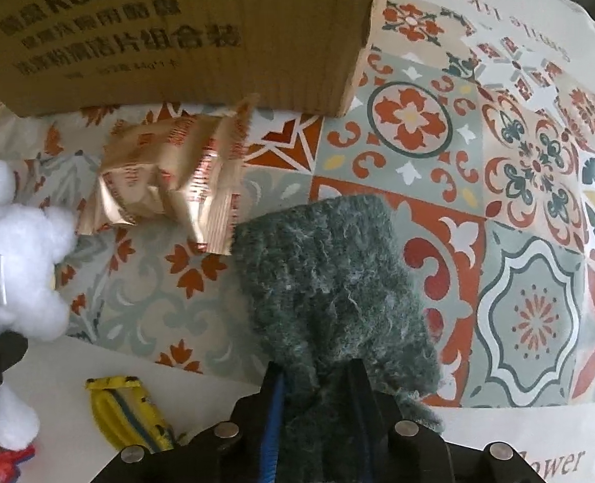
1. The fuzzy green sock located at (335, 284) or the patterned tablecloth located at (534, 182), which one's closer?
the fuzzy green sock
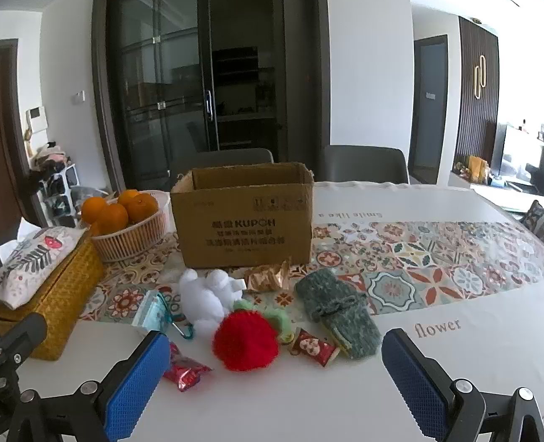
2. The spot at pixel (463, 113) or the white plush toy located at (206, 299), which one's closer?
the white plush toy located at (206, 299)
